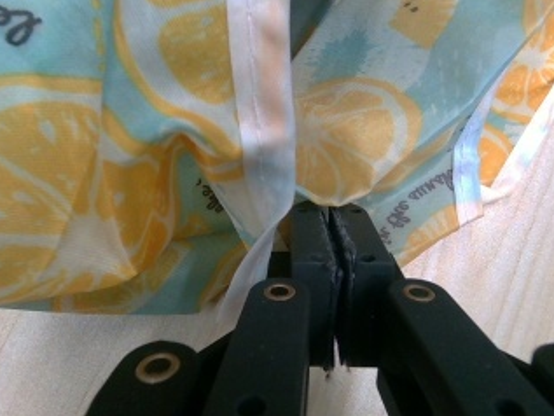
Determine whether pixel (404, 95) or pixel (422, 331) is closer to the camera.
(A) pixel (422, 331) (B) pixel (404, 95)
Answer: A
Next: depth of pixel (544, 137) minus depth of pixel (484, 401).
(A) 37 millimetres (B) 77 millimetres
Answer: B
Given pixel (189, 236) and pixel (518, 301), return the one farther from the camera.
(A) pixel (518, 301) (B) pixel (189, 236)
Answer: A
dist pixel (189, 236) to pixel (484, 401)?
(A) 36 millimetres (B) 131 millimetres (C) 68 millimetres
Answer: C
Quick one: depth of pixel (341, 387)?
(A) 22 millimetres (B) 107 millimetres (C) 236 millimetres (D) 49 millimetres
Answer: B
